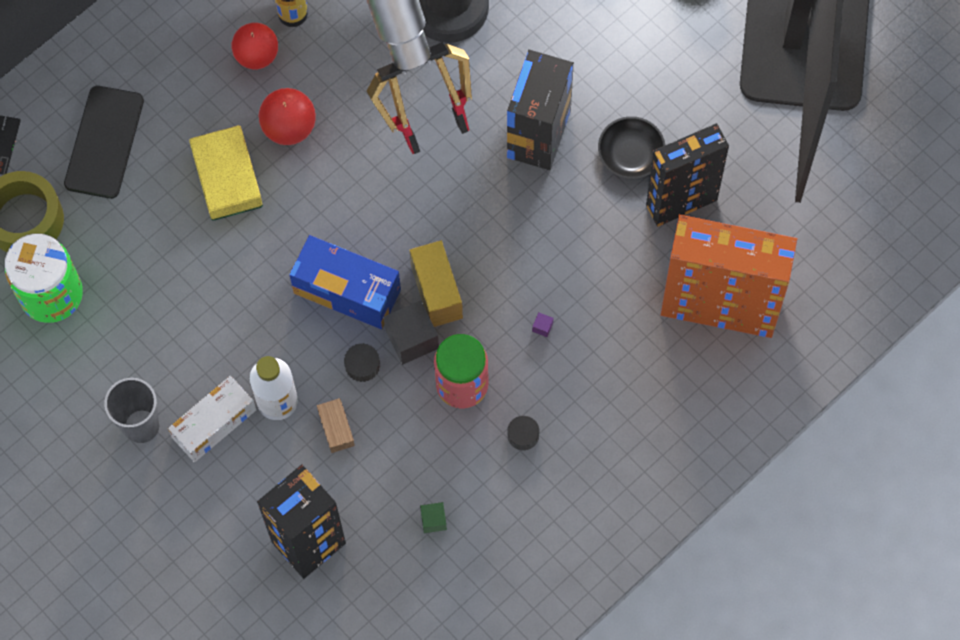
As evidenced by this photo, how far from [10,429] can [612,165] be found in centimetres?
88.9

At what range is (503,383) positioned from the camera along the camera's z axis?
10.894 ft

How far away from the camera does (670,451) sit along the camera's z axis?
129.41 inches

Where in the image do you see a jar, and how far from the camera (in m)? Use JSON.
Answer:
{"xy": [461, 371], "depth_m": 3.204}

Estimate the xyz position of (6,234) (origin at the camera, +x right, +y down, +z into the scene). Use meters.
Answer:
(-0.638, -0.115, 3.347)

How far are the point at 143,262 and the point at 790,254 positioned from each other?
884 millimetres

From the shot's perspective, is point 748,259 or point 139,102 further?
point 139,102

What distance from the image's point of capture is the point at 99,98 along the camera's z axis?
3.456m

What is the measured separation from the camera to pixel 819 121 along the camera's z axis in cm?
302.2

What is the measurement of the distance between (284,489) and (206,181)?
52.8 cm

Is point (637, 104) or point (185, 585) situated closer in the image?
point (185, 585)

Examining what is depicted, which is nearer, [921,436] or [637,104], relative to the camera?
[637,104]

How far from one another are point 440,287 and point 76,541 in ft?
1.912

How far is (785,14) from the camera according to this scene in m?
3.486

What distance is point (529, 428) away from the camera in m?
3.278

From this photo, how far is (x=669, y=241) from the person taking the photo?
3.386 meters

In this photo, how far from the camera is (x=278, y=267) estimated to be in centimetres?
337.9

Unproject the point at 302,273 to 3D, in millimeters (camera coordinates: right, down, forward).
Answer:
(-236, -62, 3297)
